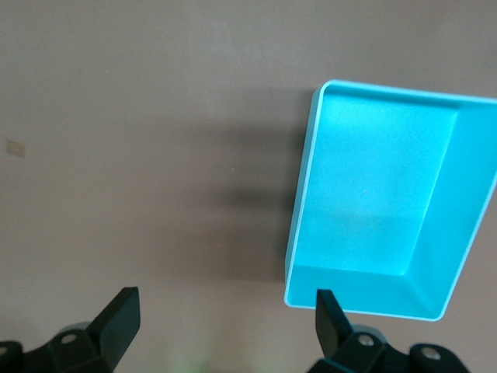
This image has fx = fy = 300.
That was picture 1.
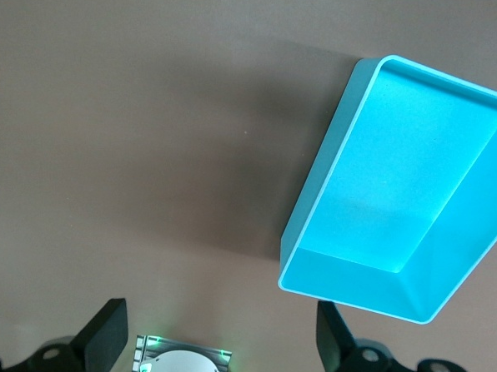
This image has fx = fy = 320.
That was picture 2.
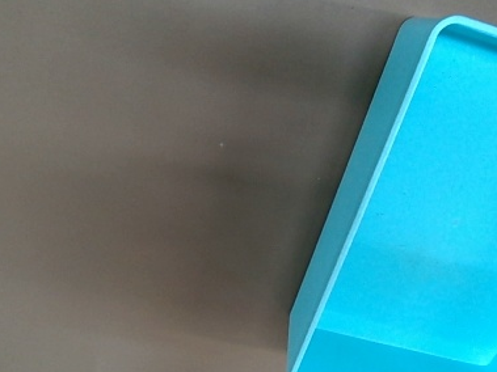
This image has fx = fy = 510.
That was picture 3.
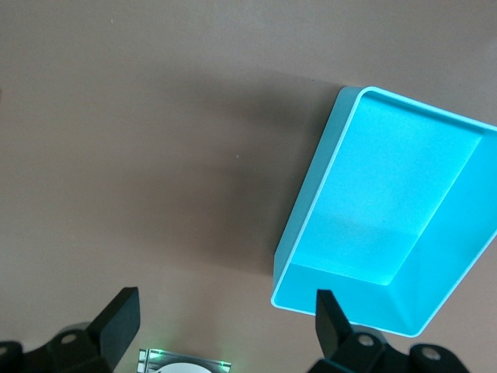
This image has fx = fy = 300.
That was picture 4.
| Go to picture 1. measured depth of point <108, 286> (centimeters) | 56.3 |
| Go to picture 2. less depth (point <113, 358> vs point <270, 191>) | point <113, 358> |
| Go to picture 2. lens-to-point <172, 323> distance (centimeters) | 62.6 |
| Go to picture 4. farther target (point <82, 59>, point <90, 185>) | point <90, 185> |
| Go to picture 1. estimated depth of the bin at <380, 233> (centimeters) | 51.0 |
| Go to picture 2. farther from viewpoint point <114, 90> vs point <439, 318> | point <439, 318> |
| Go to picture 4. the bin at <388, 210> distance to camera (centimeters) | 47.8 |
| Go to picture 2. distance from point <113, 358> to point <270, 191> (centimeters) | 37.8 |
